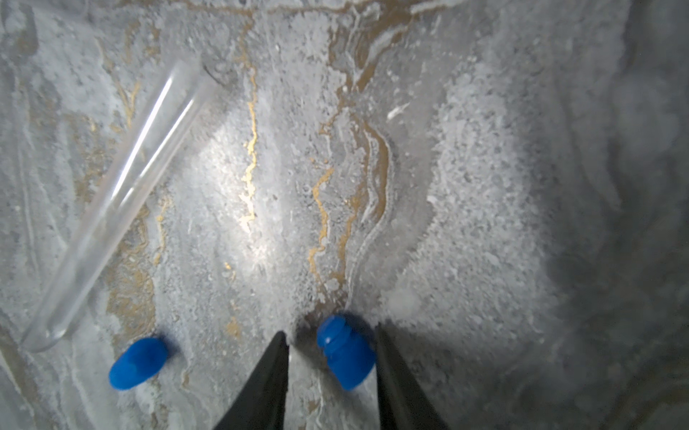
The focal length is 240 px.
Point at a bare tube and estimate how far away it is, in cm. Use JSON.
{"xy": [185, 87], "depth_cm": 9.1}
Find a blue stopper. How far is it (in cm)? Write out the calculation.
Pixel: (140, 363)
Opposite edges: (125, 352), (150, 377)
Size in the image = sqrt((150 - 125)^2 + (377 - 352)^2) = 35 px
Real size ≈ 1.5 cm
Depth = focal length * real size / size in the image = 240 * 1.5 / 35 = 10.3 cm
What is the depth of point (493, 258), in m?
0.09
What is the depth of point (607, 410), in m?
0.09
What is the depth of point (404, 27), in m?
0.08
